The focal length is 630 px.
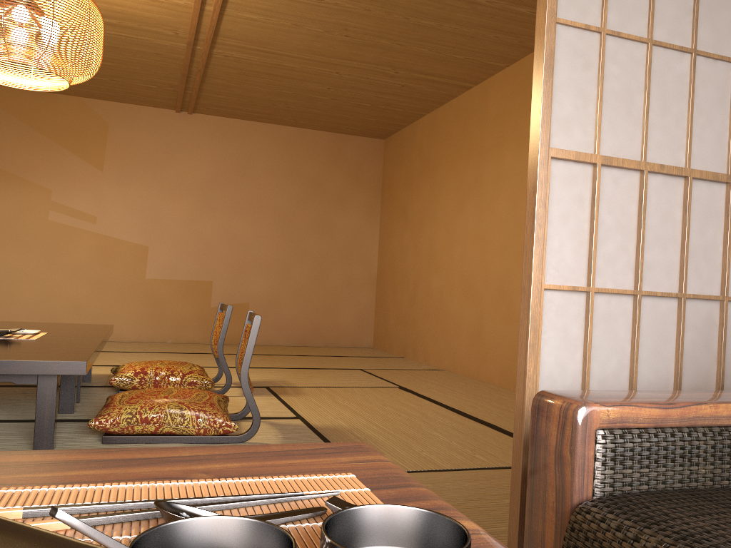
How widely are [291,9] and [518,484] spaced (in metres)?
3.69

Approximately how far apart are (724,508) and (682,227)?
2.81 feet

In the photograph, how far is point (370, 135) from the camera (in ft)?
24.4

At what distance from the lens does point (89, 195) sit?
21.4ft

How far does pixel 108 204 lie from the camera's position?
659cm

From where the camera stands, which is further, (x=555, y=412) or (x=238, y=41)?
(x=238, y=41)

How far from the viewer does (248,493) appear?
1.69 feet

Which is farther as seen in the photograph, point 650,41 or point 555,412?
point 650,41

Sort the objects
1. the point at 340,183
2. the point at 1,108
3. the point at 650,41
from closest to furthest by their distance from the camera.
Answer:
the point at 650,41 < the point at 1,108 < the point at 340,183

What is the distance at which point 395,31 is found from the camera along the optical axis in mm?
4434

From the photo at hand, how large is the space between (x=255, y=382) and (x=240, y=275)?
2.84 m

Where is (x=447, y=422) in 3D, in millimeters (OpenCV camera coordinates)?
(437, 722, 3356)

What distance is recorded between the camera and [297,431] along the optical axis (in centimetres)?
296

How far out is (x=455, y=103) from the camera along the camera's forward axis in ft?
19.1

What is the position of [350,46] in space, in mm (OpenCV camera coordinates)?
(-110, -1802, 4738)

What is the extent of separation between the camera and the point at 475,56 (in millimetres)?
4796

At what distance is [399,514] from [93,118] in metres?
7.02

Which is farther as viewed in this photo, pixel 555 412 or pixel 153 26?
pixel 153 26

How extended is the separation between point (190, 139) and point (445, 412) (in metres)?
4.59

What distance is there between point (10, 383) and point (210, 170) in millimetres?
3662

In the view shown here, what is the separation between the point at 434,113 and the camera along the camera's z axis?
626 cm

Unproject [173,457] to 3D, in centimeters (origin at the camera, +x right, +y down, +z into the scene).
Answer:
(-19, 17, 61)

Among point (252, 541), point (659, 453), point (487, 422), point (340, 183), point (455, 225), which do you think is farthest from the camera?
point (340, 183)
